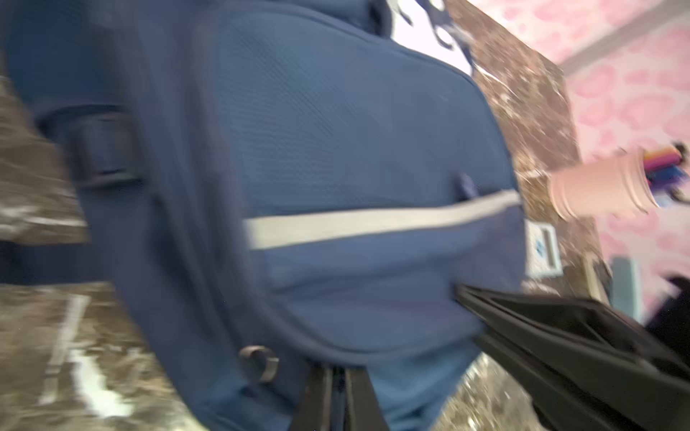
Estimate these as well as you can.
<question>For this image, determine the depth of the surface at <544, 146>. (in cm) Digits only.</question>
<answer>49.4</answer>
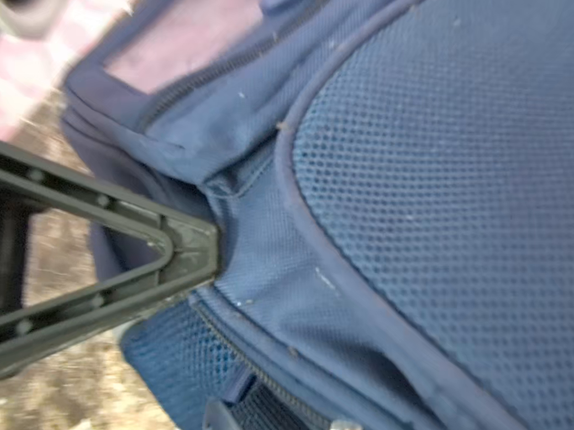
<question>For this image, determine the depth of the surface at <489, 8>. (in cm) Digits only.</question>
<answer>10.3</answer>
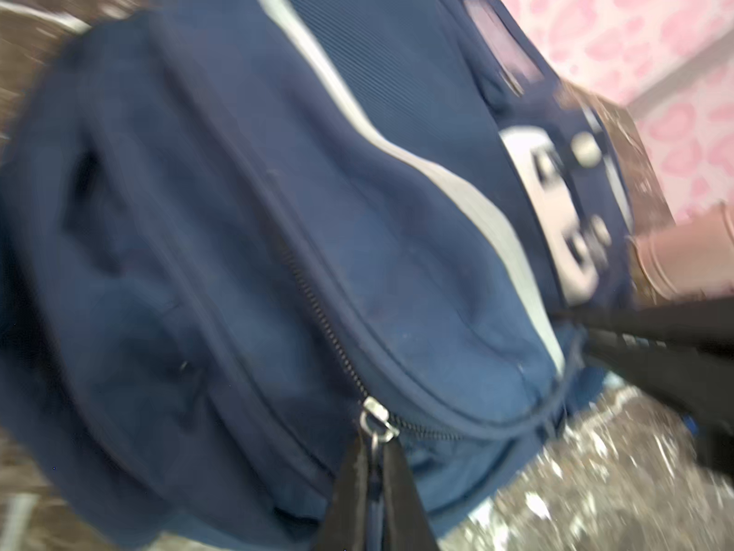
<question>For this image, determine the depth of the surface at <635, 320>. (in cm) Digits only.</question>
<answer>12.8</answer>
